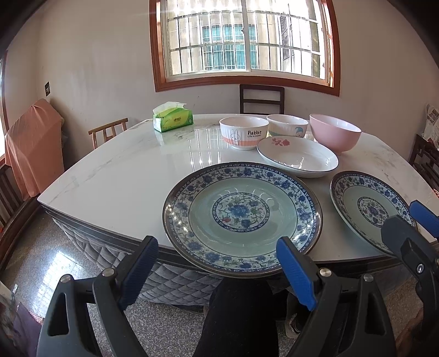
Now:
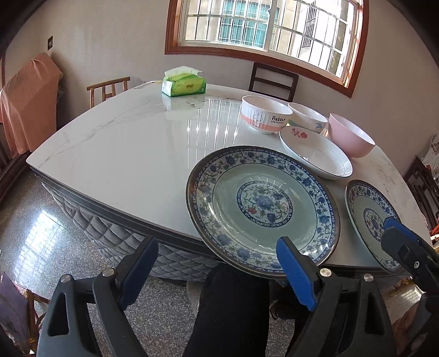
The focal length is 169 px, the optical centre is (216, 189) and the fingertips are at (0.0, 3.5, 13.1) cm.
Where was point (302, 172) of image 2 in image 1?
[280, 176]
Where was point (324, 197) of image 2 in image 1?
[305, 195]
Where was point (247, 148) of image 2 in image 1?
[223, 165]
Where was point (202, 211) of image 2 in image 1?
[177, 224]
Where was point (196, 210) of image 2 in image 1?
[170, 223]
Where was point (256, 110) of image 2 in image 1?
[232, 129]
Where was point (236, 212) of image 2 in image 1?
[211, 222]
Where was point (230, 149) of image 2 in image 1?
[206, 169]
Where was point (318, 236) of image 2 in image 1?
[298, 234]
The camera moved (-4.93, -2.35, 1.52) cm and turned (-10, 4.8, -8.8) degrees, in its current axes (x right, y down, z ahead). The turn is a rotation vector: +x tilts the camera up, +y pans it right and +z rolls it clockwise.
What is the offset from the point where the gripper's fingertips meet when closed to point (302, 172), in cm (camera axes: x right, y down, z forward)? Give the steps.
Same point in image 1: (280, 176)
Lens distortion: too large to triangulate
Estimated depth ≈ 23.6 cm
Right of the camera ≈ 13.3 cm
Down from the camera ≈ -2.7 cm
Offset = (right, down, depth) − fingertips = (13.3, -2.7, 23.6) − (0.0, 3.5, 13.1) = (13.3, -6.2, 10.5) cm
If I closed now, would that point be between the fingertips? no
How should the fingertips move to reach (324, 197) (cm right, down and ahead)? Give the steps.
Same point in image 1: (305, 195)
Lens distortion: too large to triangulate
Estimated depth ≈ 20.3 cm
Right of the camera ≈ 15.4 cm
Down from the camera ≈ 1.1 cm
Offset = (right, down, depth) − fingertips = (15.4, 1.1, 20.3) − (0.0, 3.5, 13.1) = (15.4, -2.4, 7.2) cm
If I closed now, would that point be between the fingertips? no
